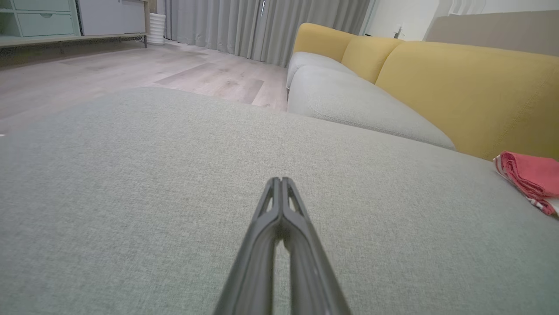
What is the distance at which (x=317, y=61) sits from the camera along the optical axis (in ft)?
5.913

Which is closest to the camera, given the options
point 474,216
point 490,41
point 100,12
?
point 474,216

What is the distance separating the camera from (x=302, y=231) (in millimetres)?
73

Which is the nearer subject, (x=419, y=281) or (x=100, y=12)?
(x=419, y=281)

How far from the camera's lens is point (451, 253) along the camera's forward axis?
0.697 feet

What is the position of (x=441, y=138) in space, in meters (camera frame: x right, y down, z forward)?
(0.545, -0.095, 0.706)

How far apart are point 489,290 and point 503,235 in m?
0.104

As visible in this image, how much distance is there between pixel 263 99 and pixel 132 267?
1706 millimetres

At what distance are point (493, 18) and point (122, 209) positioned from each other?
1.706 metres

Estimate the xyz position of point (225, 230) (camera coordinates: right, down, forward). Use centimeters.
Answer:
(-4.6, 5.4, 18.2)

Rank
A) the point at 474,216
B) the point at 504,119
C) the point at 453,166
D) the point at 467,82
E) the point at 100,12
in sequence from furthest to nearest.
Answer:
the point at 100,12 → the point at 467,82 → the point at 504,119 → the point at 453,166 → the point at 474,216

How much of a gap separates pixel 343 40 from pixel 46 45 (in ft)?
9.031

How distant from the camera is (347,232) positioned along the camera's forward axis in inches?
8.13

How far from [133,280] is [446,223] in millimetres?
311

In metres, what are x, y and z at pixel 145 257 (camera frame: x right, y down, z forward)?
(-0.097, 0.066, 0.153)

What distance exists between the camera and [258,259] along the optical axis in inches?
2.56

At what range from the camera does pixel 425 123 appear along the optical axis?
2.536ft

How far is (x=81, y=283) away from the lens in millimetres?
131

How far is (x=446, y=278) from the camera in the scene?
190mm

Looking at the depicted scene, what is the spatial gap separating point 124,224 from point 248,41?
3651 mm

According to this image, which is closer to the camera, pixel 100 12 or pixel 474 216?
pixel 474 216

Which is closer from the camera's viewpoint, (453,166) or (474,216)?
(474,216)

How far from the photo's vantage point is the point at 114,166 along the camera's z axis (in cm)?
21.3
